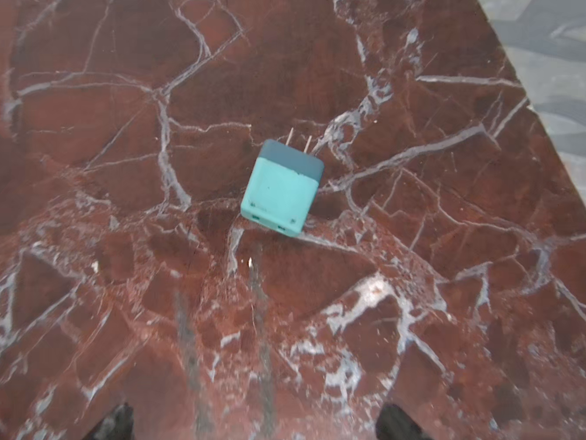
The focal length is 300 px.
| estimated width of the teal plug located at (284, 177) (cm) | 4 |
| the teal plug located at (284, 177) depth from viewpoint (cm) | 18 |
